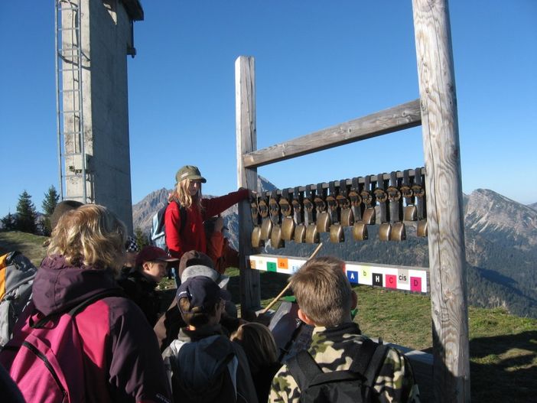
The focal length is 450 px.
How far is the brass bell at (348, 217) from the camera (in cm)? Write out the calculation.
Endpoints: (347, 208), (347, 226)
Real span: about 16.0 cm
Apparent span = 226 - 208 = 18 px
Depth = focal length * real span / apparent span = 450 * 16.0 / 18 = 400.0 cm
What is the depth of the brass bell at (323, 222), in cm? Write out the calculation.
Endpoints: (323, 211), (323, 232)
Real span: about 19.6 cm
Apparent span = 232 - 211 = 21 px
Depth = focal length * real span / apparent span = 450 * 19.6 / 21 = 420.0 cm
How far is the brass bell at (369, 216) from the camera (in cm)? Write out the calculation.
Endpoints: (369, 208), (369, 224)
Real span: about 14.2 cm
Apparent span = 224 - 208 = 16 px
Depth = focal length * real span / apparent span = 450 * 14.2 / 16 = 399.4 cm
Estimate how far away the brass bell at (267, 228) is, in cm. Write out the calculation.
Endpoints: (269, 218), (262, 240)
Real span: about 25.0 cm
Apparent span = sqrt((269 - 262)^2 + (240 - 218)^2) = 23 px
Depth = focal length * real span / apparent span = 450 * 25.0 / 23 = 489.1 cm
